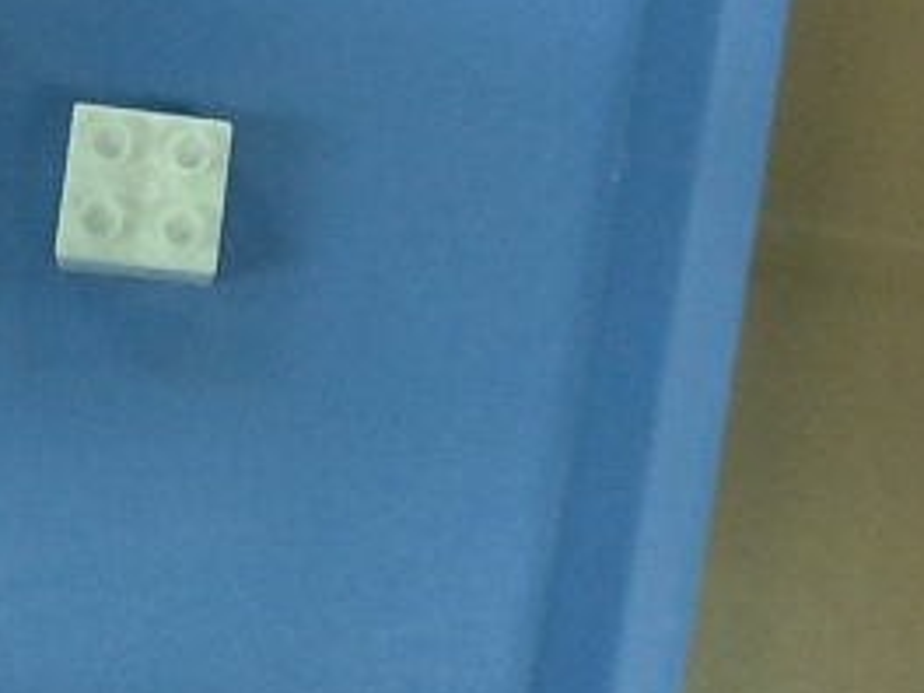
The block located at 145,176 narrower than 2.1 centimetres?
Answer:
nope
Should the block located at 145,176 be moved right or left so that it lands in the horizontal middle of the photo?
Answer:
right
